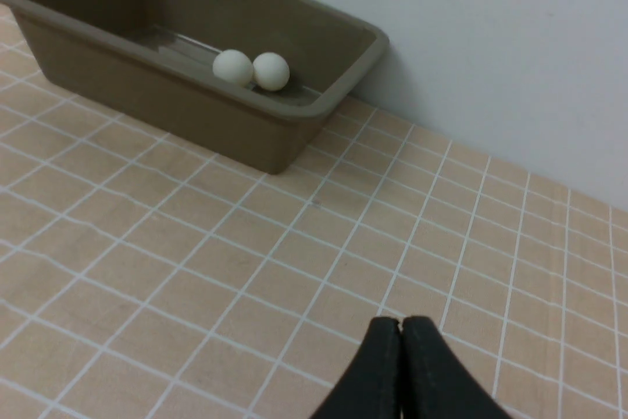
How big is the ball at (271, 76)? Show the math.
Real size: about 4.0 cm
Opposite edges: (271, 52), (271, 91)
Size in the image = 91 - 52 = 39 px
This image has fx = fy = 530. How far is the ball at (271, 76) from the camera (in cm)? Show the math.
Depth = focal length * real size / size in the image = 530 * 4.0 / 39 = 54.4 cm
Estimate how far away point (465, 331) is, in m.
0.412
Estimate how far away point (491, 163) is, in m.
0.610
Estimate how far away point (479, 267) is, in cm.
47.2
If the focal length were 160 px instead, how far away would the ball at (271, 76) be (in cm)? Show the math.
Depth = focal length * real size / size in the image = 160 * 4.0 / 39 = 16.4 cm
